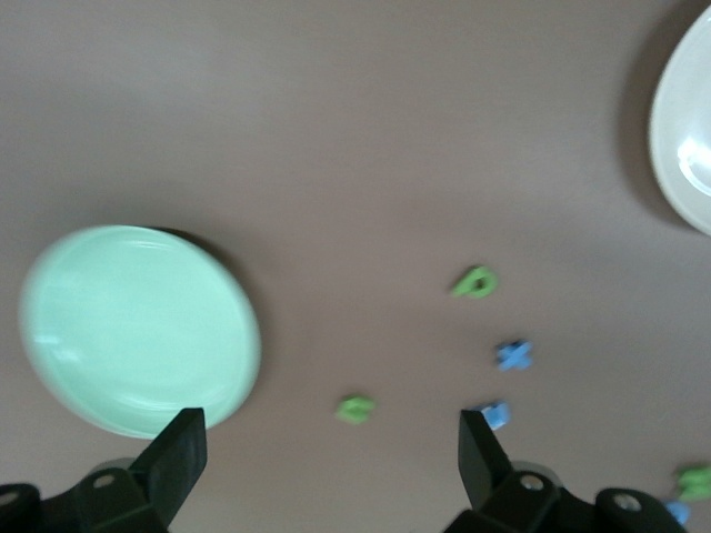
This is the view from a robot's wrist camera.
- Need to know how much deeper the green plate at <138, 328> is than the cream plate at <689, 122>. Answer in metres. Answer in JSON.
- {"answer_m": 0.075}
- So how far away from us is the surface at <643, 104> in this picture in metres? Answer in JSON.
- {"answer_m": 0.331}
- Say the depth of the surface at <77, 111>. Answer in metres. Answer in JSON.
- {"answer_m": 0.344}
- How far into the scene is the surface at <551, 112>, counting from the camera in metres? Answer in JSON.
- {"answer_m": 0.334}
